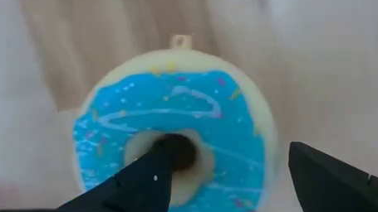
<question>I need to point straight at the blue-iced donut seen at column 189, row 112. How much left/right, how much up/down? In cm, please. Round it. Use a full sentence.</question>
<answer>The end effector points straight at the blue-iced donut seen at column 189, row 112 after shifting 2 cm left and 2 cm up.</answer>
